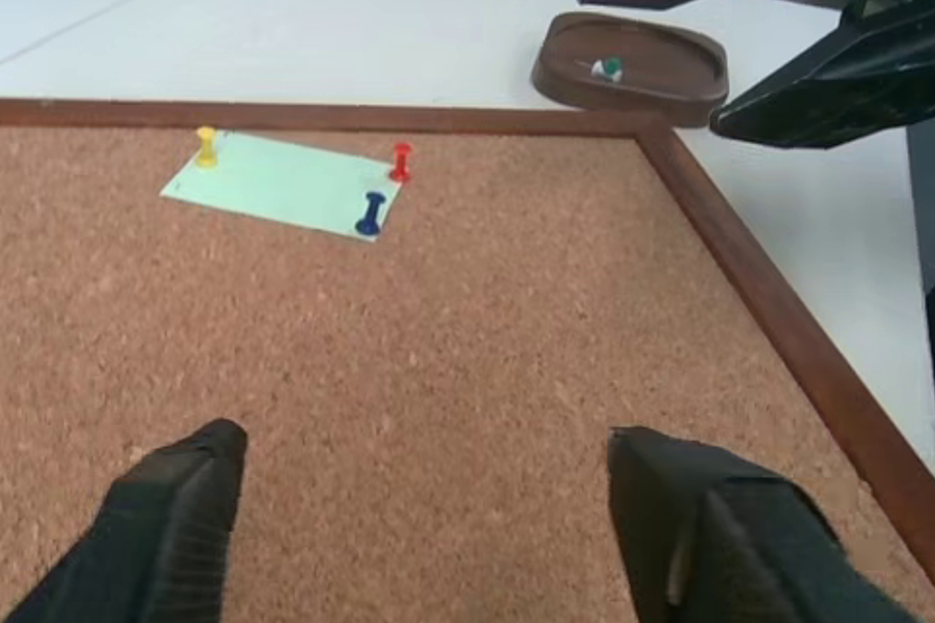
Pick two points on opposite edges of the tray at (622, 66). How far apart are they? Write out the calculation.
Actual size ≈ 8.8 cm
Opposite edges: (539, 52), (728, 86)
Apparent size = sqrt((728 - 539)^2 + (86 - 52)^2) = 192 px
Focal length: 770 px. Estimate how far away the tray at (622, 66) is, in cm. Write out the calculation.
Distance = focal length * actual size / apparent size = 770 * 8.8 / 192 = 35.3 cm
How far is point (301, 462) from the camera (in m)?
0.18
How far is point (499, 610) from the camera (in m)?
0.16
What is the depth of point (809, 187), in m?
0.30
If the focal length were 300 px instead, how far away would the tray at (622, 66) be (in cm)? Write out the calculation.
Distance = focal length * actual size / apparent size = 300 * 8.8 / 192 = 13.8 cm
